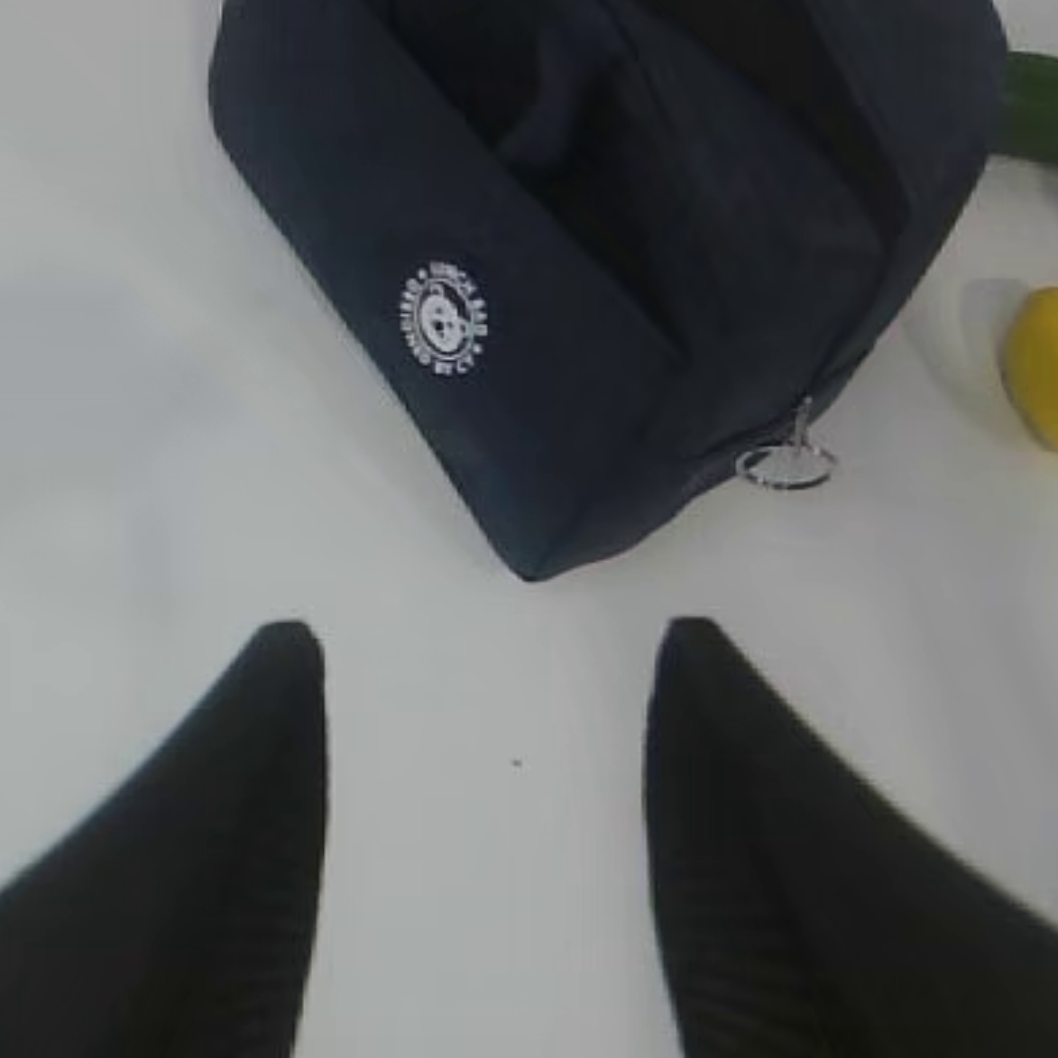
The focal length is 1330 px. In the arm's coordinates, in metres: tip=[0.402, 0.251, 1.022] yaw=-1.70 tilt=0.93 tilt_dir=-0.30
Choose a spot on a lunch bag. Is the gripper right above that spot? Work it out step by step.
Lunch bag: pixel (602, 139)
Going straight down, the gripper lands at: (247, 1003)
Error right in the picture: about 0.053 m
Error up in the picture: about 0.166 m
Picture right, in the arm's axes = (cos(yaw), sin(yaw)) = (cos(-1.70), sin(-1.70)) = (-0.129, -0.992)
Picture up, in the arm's axes = (-sin(yaw), cos(yaw)) = (0.992, -0.129)
Move = error right * picture right + error up * picture up = 0.053 * (-0.129, -0.992) + 0.166 * (0.992, -0.129) = (0.158, -0.074) m
Target = tip + move = (0.402, 0.251) + (0.158, -0.074) = (0.560, 0.177) m
Length of the move = sqrt(0.158^2 + (-0.074)^2) = 0.174 m
Lined up (within 0.02 m)? 0.174 >= 0.02, so no
